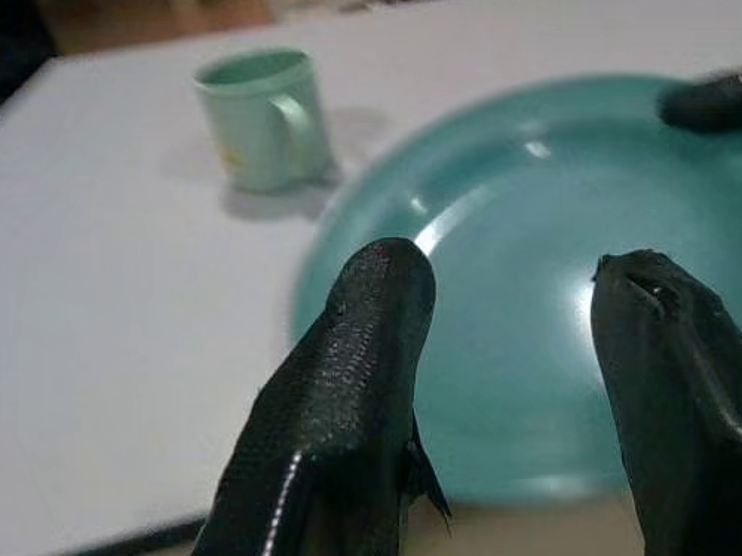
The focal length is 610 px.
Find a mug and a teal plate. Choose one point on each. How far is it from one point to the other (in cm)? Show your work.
Mug: at (258, 92), depth ≈ 38.6 cm
Teal plate: at (560, 174), depth ≈ 30.7 cm
Gap across the image ≈ 18.7 cm
Depth gap = 38.6 - 30.7 = 7.9 cm
Straight-line distance = √(gap across the image² + depth gap²) = √(18.7² + 7.9²) = 20.3 cm
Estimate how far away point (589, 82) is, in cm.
31.3
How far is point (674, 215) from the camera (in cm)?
27.1
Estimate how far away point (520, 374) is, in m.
0.224
